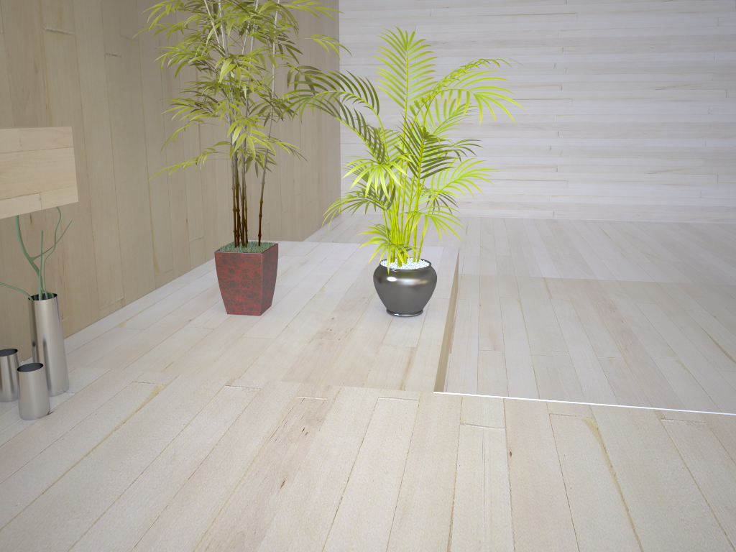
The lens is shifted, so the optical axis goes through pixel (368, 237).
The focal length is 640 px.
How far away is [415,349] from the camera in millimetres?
2200

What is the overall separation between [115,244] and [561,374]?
1920 millimetres

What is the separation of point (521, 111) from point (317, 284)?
402cm

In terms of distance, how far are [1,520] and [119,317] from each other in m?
1.32

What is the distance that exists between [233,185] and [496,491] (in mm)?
1589

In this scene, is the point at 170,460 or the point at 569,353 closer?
the point at 170,460

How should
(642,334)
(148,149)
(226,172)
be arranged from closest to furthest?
1. (148,149)
2. (642,334)
3. (226,172)

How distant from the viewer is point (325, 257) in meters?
3.59

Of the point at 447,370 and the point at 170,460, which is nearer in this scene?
the point at 170,460

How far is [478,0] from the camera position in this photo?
6.20m

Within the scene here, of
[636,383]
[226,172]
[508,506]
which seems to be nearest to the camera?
[508,506]

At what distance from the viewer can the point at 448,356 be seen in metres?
2.81

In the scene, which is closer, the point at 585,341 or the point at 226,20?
the point at 226,20

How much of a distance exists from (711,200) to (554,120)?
170 cm

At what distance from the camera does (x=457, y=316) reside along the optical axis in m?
3.39

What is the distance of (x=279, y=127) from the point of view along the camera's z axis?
4695 millimetres

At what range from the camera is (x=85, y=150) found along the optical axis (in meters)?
2.40

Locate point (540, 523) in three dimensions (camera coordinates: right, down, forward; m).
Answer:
(0.34, 0.57, 1.27)

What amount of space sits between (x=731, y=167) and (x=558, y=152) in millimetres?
1613

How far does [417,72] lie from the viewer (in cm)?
643

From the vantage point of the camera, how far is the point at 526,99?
630cm

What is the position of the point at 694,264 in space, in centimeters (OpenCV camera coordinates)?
(233, 19, 453)

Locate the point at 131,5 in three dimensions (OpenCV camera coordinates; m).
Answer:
(-1.00, -0.98, 2.68)
